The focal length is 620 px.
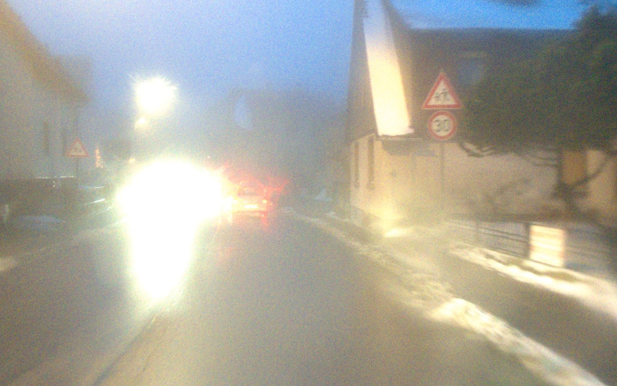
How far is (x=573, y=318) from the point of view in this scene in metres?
6.57

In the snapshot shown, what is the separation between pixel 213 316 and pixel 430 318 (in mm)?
2478

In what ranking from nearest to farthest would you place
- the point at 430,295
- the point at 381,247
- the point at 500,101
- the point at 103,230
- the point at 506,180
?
1. the point at 430,295
2. the point at 500,101
3. the point at 381,247
4. the point at 506,180
5. the point at 103,230

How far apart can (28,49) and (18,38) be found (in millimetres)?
470

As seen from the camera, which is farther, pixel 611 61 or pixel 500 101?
pixel 500 101

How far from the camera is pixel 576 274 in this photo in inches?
316

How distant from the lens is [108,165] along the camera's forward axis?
76.8 feet

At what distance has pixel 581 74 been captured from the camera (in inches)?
374

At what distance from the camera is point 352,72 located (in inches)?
857

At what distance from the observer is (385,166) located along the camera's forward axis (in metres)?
16.4

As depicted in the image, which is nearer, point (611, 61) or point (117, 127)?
point (611, 61)

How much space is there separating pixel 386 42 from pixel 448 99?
5834 mm

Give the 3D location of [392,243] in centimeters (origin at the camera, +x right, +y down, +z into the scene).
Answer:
(201, 114, 1484)

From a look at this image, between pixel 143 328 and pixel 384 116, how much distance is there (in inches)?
433

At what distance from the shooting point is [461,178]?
16.5 meters

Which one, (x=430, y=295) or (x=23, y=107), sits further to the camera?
(x=23, y=107)

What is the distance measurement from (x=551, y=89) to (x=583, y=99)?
707 mm

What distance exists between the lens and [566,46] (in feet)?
32.1

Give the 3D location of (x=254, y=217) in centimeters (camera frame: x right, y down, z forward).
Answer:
(-229, 101, 2676)

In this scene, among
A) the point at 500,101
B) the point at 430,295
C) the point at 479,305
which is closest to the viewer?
the point at 479,305

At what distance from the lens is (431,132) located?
42.8 ft

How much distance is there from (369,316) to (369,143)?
12.0 metres

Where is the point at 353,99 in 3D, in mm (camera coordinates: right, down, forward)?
(1626, -3199, 22221)
